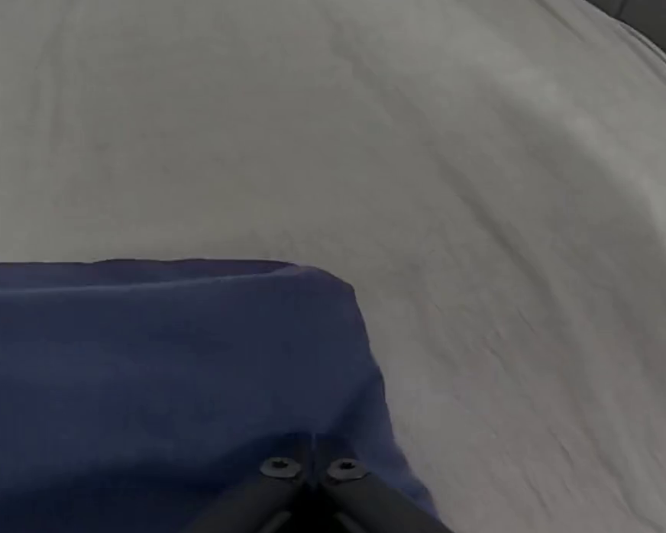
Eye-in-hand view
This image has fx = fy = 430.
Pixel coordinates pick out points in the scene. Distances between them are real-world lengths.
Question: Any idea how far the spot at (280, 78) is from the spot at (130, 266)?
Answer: Close to 173 mm.

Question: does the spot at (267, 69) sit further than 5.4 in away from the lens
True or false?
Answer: true

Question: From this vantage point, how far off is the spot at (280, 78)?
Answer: Looks like 272 mm.

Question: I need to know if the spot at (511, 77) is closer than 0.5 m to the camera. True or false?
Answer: true

